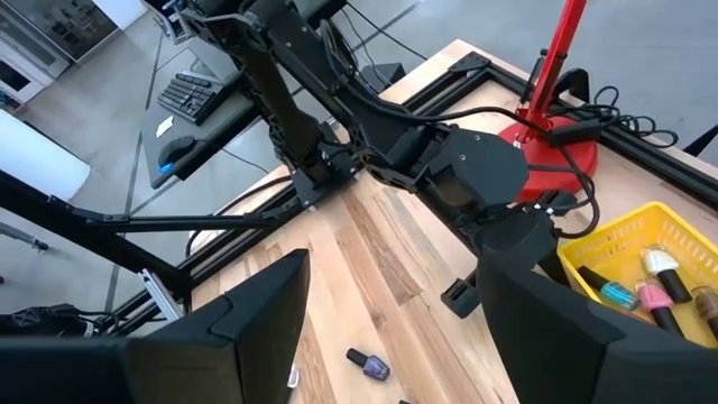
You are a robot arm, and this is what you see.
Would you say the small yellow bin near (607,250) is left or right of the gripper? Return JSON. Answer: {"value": "right"}
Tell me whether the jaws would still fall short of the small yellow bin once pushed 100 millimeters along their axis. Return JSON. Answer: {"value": true}
